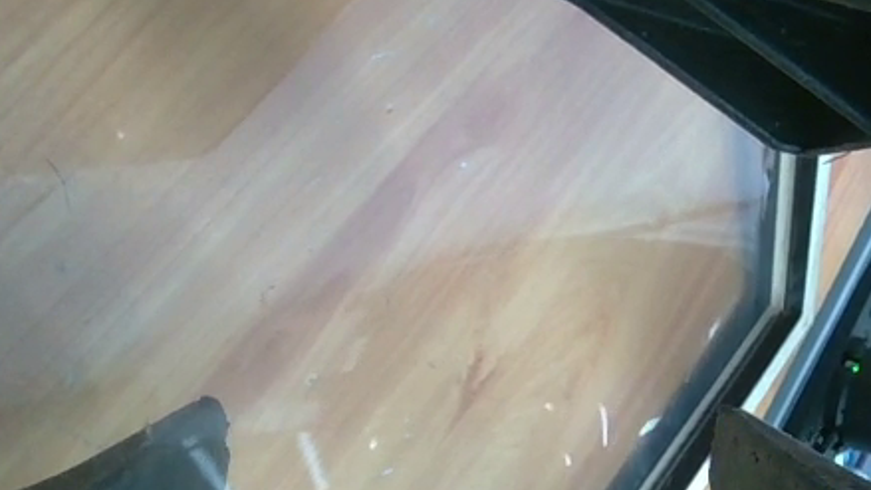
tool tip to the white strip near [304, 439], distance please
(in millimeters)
About 64 mm.
